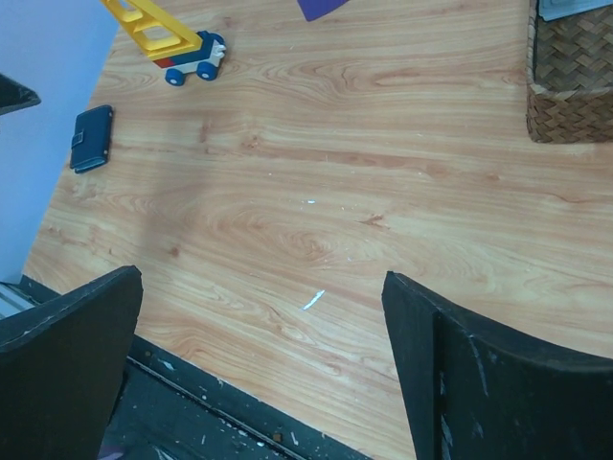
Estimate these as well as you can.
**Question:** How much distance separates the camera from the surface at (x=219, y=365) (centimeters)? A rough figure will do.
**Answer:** 44

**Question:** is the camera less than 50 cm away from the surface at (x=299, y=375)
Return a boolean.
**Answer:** True

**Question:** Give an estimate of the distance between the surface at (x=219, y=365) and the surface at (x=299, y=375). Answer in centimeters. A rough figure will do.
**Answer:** 10

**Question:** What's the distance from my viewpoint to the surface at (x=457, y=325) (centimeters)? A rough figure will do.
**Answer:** 9

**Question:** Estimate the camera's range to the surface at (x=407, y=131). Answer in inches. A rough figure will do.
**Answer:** 17

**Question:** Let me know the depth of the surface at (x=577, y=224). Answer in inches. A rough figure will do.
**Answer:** 13

